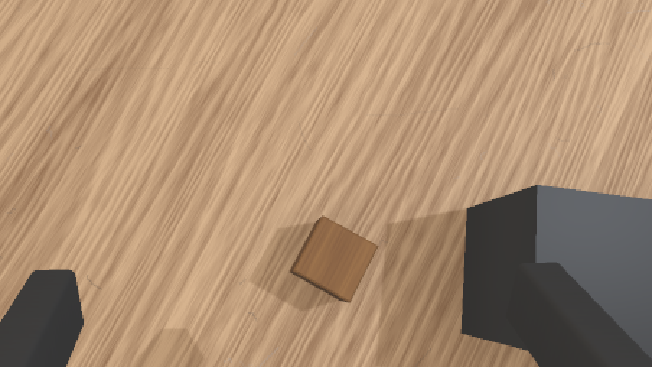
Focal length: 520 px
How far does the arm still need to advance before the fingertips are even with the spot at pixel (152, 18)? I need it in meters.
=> Approximately 0.164 m
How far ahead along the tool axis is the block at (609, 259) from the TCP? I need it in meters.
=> Approximately 0.049 m
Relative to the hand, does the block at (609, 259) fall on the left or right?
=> Right
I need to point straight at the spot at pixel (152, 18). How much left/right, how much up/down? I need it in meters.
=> Left 0.054 m; up 0.034 m
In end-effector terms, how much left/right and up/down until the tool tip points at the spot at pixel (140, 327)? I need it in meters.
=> Left 0.054 m; down 0.079 m
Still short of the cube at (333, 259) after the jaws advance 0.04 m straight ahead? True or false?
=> True
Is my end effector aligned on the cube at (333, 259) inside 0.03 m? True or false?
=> False
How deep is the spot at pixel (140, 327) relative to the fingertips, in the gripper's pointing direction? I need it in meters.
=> Approximately 0.083 m
